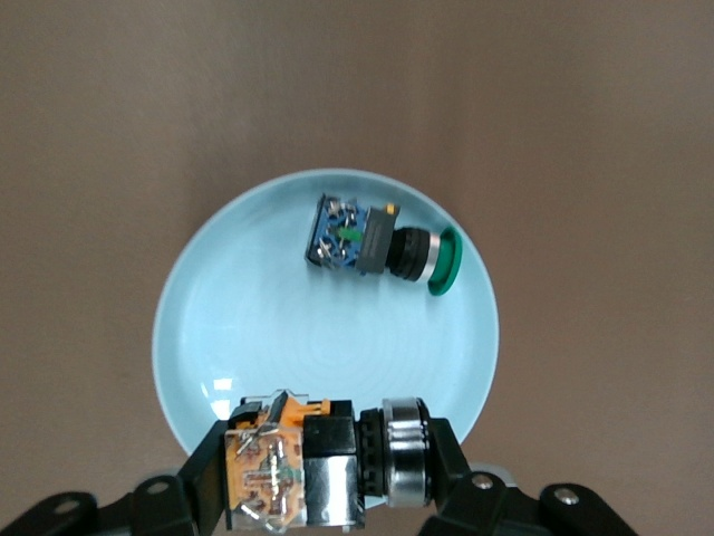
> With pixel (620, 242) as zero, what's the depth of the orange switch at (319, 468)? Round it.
-16 cm
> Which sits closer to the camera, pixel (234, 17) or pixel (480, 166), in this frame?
Pixel (234, 17)
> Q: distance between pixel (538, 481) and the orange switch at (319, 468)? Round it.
21 cm
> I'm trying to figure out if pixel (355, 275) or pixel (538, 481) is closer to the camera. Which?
Pixel (355, 275)
